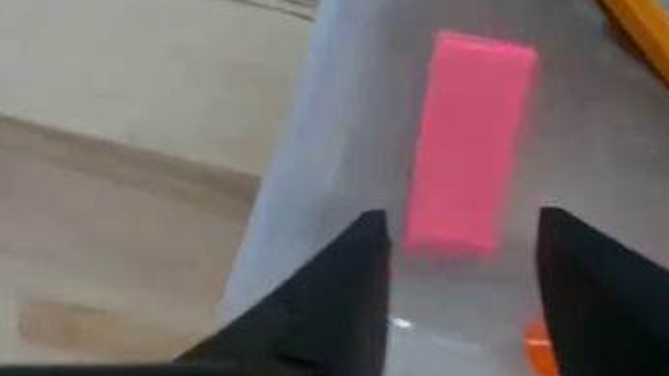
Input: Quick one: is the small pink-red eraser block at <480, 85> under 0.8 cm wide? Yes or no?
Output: No.
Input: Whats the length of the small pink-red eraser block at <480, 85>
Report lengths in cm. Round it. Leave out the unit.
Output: 5
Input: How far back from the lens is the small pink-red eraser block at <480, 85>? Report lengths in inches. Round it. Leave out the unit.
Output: 5
